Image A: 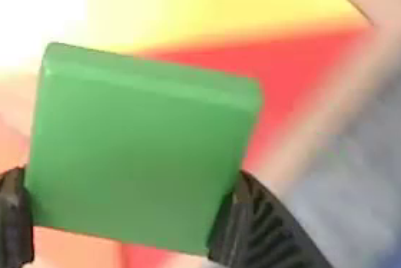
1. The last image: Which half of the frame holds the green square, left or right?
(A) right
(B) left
(B) left
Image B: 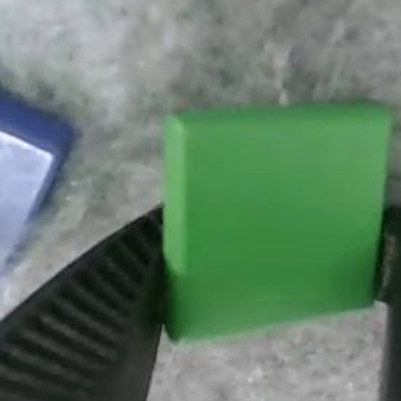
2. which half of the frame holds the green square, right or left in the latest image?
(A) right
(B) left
(A) right
